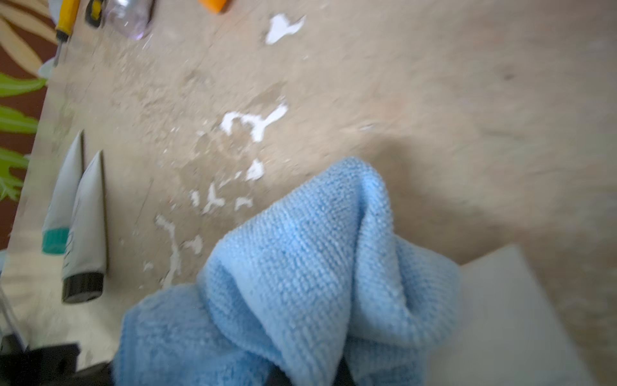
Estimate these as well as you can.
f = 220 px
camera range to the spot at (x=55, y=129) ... 0.37 m.
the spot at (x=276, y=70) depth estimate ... 0.15 m.
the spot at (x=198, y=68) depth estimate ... 0.20 m.
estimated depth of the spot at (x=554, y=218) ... 0.08 m.
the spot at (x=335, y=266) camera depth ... 0.07 m.
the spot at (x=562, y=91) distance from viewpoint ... 0.08 m.
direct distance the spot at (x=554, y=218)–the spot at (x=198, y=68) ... 0.25 m.
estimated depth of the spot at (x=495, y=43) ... 0.10 m.
